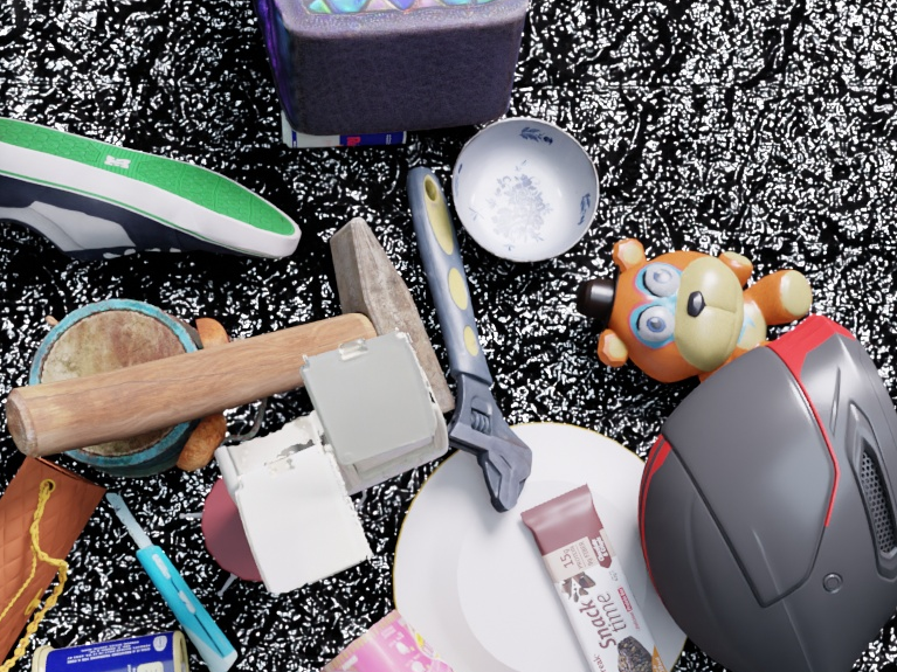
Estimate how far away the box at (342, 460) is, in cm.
64.1
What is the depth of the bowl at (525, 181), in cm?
83.1
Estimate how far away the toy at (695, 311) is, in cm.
81.3
